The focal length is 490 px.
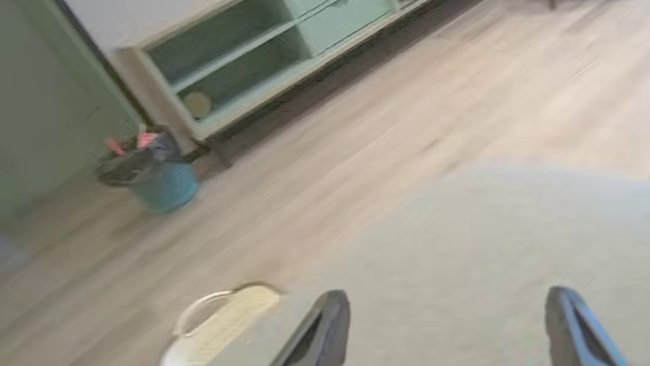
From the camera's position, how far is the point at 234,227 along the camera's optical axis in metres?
1.615

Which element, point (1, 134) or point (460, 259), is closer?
point (460, 259)

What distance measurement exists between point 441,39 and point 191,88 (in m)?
1.052

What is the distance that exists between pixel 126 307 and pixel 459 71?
1.333 m

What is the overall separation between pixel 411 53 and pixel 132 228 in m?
1.354

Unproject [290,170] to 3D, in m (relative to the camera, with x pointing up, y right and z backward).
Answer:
(0.039, -0.112, -1.788)

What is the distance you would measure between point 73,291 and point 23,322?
182 millimetres

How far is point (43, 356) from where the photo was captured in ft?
5.050

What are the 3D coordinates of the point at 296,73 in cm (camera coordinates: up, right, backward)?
(42.5, -10.1, -211.4)

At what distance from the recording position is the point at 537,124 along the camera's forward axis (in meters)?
1.246

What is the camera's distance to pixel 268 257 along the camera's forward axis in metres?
1.351

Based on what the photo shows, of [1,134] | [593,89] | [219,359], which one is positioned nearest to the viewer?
[219,359]

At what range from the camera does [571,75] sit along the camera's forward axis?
4.512ft

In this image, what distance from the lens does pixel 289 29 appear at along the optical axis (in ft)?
6.989

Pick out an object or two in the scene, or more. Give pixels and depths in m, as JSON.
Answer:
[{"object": "small bin", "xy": [149, 171], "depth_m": 1.917}, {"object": "low cabinet", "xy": [299, 31], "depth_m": 2.086}]

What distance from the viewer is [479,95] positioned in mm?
1552

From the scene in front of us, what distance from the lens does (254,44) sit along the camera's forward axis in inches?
82.48

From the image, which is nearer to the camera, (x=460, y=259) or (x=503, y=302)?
(x=503, y=302)
